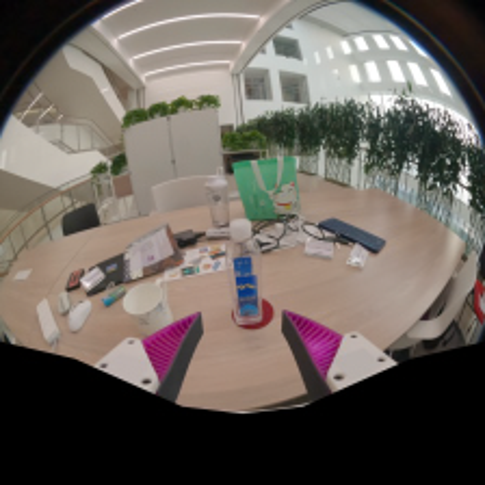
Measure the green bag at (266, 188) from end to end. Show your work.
True size ≈ 23.4 cm
Endpoints: (239, 191), (295, 186)
Size in pixels = sqrt((295 - 239)^2 + (191 - 186)^2) = 56 px
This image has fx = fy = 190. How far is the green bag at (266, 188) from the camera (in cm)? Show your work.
Distance from the camera = focal length * true size / size in pixels = 190 * 23.4 / 56 = 79.4 cm
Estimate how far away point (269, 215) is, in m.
0.79
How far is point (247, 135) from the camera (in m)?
2.81
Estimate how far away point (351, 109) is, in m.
1.96
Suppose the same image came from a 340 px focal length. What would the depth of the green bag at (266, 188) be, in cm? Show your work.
Distance from the camera = focal length * true size / size in pixels = 340 * 23.4 / 56 = 142.1 cm
